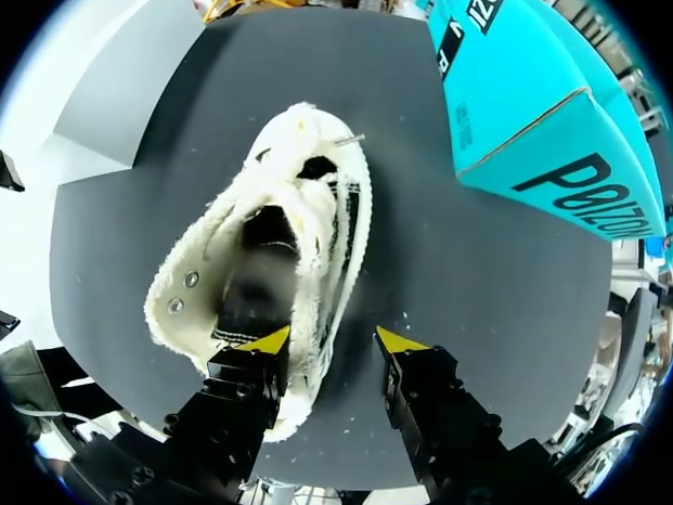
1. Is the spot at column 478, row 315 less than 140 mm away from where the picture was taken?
No.
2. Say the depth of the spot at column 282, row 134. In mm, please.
The camera is 112 mm from the spot at column 282, row 134.
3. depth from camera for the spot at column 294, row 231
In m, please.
Approximately 0.102 m.
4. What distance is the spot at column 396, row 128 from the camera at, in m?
Close to 0.187 m.
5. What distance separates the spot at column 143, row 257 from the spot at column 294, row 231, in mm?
I'd say 212 mm.
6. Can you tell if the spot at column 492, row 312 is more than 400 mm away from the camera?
No.
